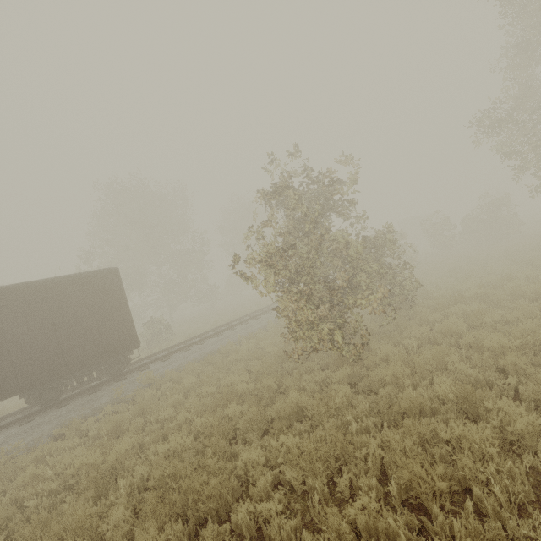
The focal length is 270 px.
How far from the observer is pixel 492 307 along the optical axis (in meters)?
9.77

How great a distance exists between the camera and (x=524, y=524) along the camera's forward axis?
2.97 metres

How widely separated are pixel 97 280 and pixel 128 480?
330 inches

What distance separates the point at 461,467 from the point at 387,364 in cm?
385

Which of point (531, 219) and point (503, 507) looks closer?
point (503, 507)

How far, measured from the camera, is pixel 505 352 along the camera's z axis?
21.0 ft

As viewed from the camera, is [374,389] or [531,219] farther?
[531,219]

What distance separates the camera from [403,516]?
328cm

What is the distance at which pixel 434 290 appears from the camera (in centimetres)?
1331

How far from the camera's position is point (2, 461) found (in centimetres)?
738

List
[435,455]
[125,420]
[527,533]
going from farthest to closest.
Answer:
1. [125,420]
2. [435,455]
3. [527,533]

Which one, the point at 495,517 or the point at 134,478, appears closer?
the point at 495,517

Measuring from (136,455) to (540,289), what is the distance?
12.9 m

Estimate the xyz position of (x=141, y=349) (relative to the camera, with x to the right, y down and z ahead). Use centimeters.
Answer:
(-933, 572, 1958)

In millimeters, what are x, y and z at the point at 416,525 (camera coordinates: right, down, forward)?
(1697, 2966, 3148)

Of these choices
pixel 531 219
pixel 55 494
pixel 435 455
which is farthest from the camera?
pixel 531 219

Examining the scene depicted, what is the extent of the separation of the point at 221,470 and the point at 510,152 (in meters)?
18.7

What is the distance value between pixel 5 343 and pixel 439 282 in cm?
1918

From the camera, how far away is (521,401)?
484cm

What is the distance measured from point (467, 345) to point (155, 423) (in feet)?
29.1

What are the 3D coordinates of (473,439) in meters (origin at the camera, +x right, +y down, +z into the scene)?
(2.88, 2.39, 3.83)

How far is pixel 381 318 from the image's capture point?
11398 mm

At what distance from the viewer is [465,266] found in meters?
16.4
